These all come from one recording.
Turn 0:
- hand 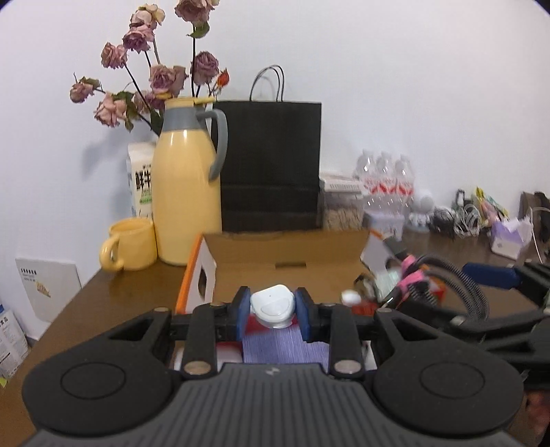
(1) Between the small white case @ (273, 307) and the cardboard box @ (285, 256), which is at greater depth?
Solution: cardboard box
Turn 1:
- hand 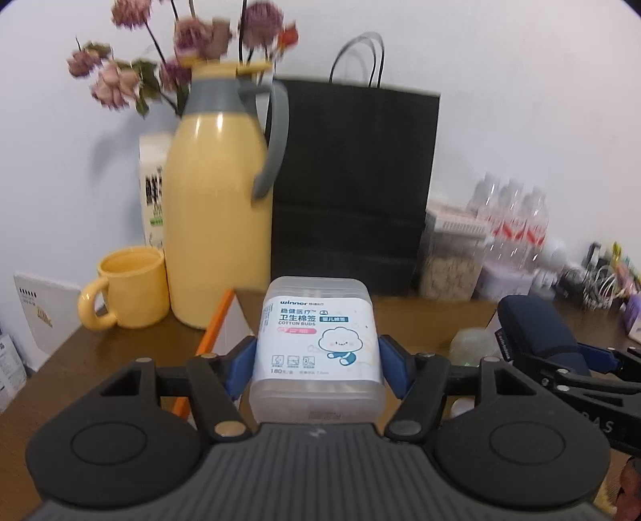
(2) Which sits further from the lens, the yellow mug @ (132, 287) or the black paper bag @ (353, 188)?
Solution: black paper bag
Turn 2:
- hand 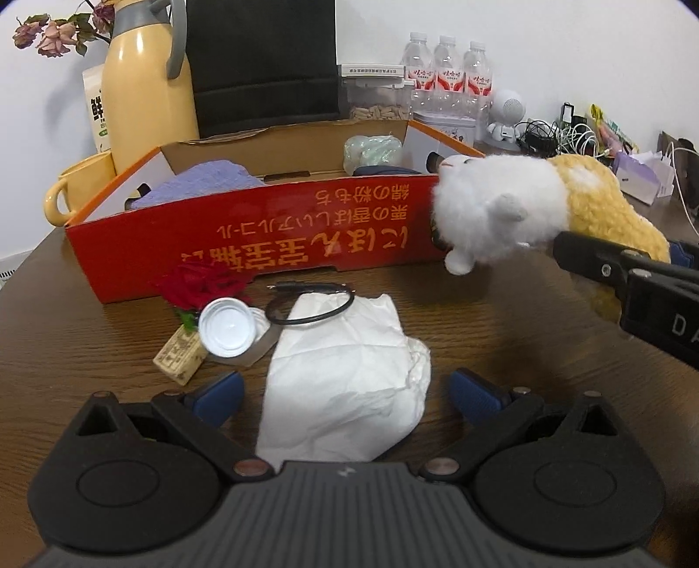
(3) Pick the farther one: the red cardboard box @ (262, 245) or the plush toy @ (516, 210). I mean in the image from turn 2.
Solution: red cardboard box
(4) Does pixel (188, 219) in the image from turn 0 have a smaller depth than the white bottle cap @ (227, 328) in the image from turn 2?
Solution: no
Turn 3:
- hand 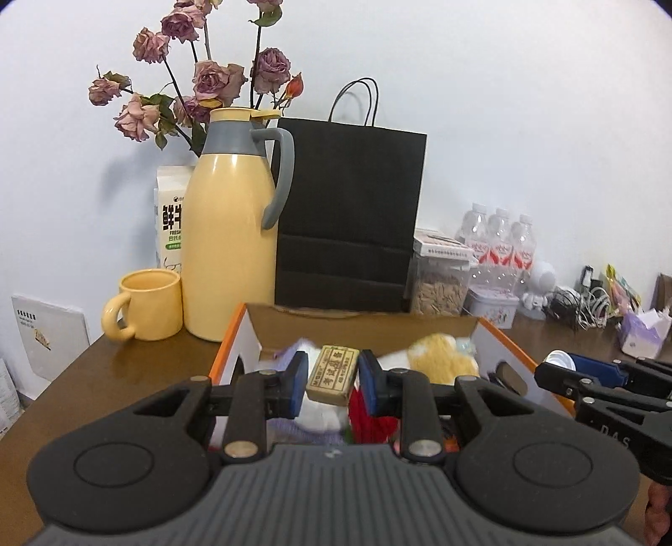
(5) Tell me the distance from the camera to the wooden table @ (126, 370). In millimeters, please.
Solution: 313
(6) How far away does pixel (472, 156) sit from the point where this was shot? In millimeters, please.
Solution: 591
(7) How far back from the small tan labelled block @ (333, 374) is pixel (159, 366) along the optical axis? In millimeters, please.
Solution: 202
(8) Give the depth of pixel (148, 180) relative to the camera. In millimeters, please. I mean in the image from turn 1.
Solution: 362
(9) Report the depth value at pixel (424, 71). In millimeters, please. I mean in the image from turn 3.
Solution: 532
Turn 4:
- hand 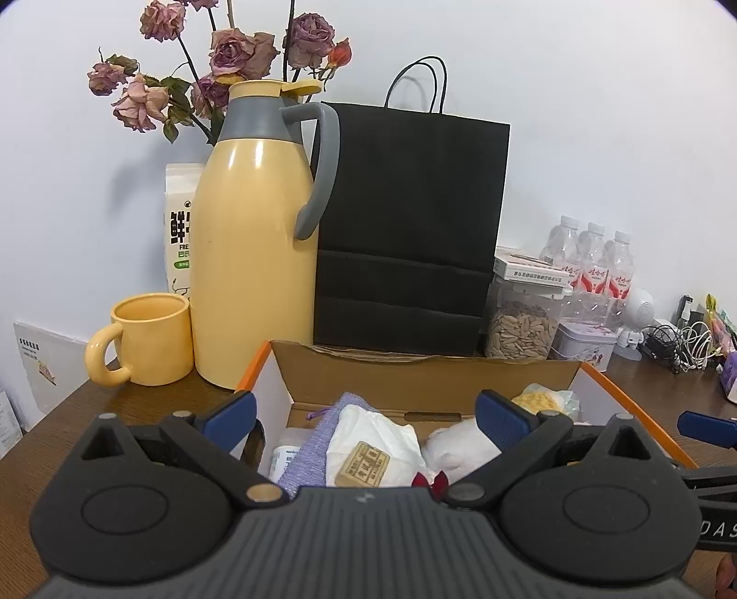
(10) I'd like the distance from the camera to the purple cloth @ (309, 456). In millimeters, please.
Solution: 193
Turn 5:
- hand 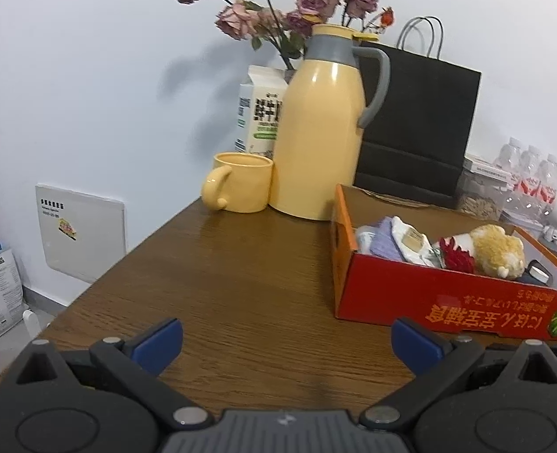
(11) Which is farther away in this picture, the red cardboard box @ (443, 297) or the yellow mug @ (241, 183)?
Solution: yellow mug
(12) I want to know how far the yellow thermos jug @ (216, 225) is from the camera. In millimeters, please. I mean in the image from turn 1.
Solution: 307
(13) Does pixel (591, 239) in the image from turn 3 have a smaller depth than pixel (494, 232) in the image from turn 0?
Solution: no
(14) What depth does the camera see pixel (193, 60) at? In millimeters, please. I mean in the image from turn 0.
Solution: 411
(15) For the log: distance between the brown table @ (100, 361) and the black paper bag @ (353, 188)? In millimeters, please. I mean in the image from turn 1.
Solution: 412
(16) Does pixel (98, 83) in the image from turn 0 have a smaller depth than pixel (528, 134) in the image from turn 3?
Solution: yes
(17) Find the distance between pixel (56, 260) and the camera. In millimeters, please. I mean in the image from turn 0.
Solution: 723
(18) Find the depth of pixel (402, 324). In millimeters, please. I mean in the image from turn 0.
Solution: 85
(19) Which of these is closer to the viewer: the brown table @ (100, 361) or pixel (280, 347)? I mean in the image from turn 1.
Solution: pixel (280, 347)
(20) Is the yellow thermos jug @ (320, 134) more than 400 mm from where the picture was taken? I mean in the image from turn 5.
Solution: yes
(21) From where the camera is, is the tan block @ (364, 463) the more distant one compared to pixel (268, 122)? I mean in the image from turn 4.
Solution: no
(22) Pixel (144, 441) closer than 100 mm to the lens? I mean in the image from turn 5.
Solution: yes
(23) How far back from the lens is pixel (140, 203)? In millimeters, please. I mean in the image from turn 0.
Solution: 511
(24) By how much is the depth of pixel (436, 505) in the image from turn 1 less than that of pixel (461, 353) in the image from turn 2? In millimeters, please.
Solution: 137
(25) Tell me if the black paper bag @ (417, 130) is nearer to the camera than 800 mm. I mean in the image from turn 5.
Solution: yes
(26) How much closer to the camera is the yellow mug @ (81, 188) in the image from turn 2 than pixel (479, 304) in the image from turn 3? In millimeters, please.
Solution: 218
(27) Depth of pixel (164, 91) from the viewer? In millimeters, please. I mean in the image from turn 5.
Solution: 757
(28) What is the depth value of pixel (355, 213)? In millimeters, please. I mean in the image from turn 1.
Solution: 448
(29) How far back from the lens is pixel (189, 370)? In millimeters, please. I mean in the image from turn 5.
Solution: 216
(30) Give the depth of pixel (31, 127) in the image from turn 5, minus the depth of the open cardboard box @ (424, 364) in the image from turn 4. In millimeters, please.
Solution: 554
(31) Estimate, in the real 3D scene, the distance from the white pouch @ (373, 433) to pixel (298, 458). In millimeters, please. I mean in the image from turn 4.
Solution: 55
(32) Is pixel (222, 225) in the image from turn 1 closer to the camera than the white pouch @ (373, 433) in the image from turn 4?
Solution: no
